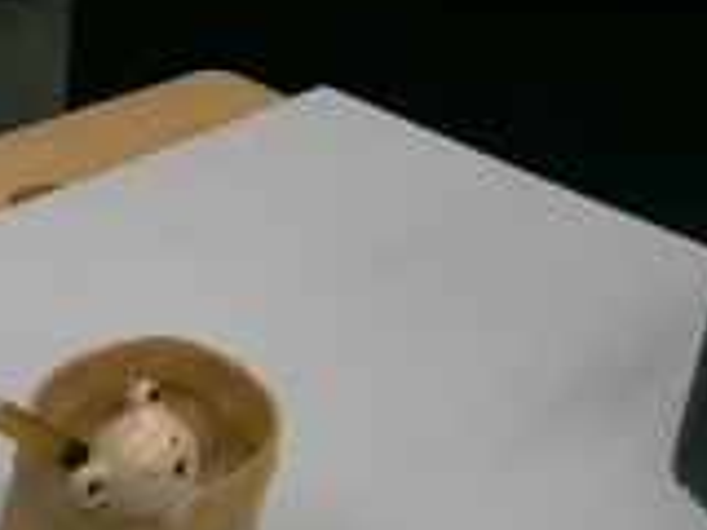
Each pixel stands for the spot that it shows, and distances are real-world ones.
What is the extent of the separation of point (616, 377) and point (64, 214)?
0.929ft

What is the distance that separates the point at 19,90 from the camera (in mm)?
1999

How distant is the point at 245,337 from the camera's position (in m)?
0.441

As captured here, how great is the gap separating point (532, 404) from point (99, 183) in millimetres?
257

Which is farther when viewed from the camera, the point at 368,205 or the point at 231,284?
the point at 368,205

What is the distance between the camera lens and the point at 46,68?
6.973ft

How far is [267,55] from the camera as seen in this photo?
3.884 feet

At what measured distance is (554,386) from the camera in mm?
464

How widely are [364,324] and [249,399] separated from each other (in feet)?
0.597

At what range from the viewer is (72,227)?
486 millimetres

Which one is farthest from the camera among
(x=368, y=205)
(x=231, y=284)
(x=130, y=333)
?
(x=368, y=205)

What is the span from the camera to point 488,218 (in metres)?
0.589

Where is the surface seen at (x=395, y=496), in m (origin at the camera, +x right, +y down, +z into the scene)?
(0.015, 0.090, 0.377)

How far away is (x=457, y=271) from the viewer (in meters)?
0.531

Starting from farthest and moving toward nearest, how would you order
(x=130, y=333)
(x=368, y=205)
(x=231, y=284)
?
(x=368, y=205) → (x=231, y=284) → (x=130, y=333)

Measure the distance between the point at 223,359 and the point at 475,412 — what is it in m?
0.167

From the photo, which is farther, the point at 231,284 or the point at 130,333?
the point at 231,284

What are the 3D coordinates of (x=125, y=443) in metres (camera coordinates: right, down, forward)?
(-0.055, 0.043, 0.226)

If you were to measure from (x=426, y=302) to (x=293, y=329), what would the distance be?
7.8cm

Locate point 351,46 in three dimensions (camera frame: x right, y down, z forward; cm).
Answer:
(-0.7, -23.8, 109.3)

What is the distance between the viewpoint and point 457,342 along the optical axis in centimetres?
47.6

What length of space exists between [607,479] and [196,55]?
0.977m
